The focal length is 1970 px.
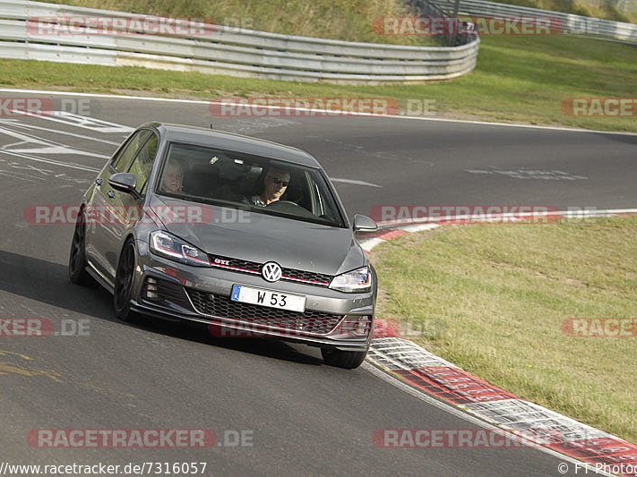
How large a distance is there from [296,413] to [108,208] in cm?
489

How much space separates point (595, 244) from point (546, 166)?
13.2 metres

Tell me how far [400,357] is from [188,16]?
145 ft

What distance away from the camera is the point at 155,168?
1680cm

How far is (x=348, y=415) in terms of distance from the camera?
13414mm

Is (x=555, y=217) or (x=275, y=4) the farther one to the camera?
(x=275, y=4)

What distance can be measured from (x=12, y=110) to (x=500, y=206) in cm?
887

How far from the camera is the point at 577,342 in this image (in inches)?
816

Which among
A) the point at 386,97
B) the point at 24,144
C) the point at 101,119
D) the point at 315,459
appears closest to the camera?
the point at 315,459

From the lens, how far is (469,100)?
202 feet

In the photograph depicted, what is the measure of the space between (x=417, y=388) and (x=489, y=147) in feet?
103

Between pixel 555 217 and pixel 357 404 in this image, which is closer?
pixel 357 404

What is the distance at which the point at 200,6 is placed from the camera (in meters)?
61.5

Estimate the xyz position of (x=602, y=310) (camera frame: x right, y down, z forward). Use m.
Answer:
(3.42, 0.86, 23.72)

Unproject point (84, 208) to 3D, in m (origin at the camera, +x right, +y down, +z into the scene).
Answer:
(-2.24, -0.28, 18.88)

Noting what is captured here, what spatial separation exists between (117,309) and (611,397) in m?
4.30

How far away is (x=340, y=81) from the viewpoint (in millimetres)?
58092

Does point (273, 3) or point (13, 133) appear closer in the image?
point (13, 133)

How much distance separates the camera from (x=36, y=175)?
27.3 metres

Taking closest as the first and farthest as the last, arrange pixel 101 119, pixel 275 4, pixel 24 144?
pixel 24 144
pixel 101 119
pixel 275 4

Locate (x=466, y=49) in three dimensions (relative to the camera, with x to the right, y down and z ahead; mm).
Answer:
(5400, -6906, 72047)

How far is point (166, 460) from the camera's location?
10.6m

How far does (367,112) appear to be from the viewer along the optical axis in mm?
50746
